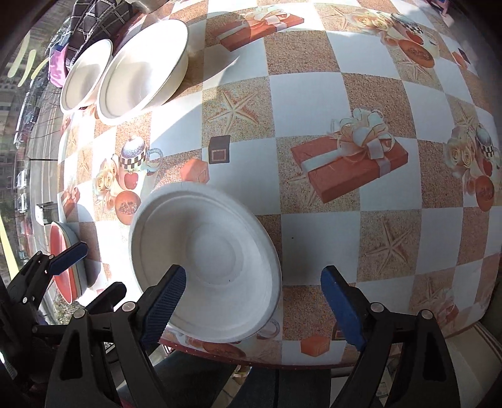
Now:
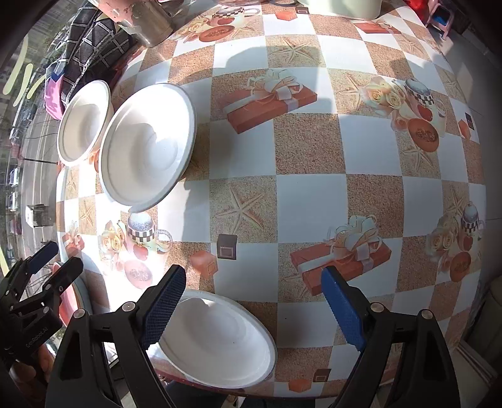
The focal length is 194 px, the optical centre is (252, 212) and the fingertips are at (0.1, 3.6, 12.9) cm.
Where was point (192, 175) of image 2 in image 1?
[186, 91]
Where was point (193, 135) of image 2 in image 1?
[187, 53]
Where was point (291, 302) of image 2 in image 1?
[298, 213]
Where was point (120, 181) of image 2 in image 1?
[116, 109]
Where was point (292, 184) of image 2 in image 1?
[286, 82]
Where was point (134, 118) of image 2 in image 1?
[133, 58]
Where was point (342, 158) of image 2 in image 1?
[334, 61]
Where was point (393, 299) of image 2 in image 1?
[421, 218]
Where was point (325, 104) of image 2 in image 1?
[313, 25]
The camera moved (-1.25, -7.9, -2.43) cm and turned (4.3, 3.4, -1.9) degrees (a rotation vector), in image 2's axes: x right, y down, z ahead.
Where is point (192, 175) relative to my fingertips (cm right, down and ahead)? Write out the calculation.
Same point in image 1: (186, 91)
Lens distortion: too large to triangulate
Depth by eye ≈ 19.6 cm
Right of the camera ≈ -6.3 cm
Down from the camera ≈ -3.9 cm
From the fingertips = (right, down, depth) − fingertips = (-6.3, -3.9, 19.6) − (0.1, 3.6, 12.9) = (-6.4, -7.5, 6.7) cm
Would closing now pinch that exact spot? no
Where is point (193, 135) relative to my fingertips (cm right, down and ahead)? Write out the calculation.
Same point in image 1: (187, 53)
Lens distortion: too large to triangulate
Depth by eye ≈ 15.7 cm
Right of the camera ≈ -5.2 cm
Down from the camera ≈ -6.9 cm
From the fingertips = (right, down, depth) − fingertips = (-5.2, -6.9, 15.7) − (0.1, 3.6, 12.9) = (-5.3, -10.5, 2.8) cm
Would closing now pinch that exact spot? no
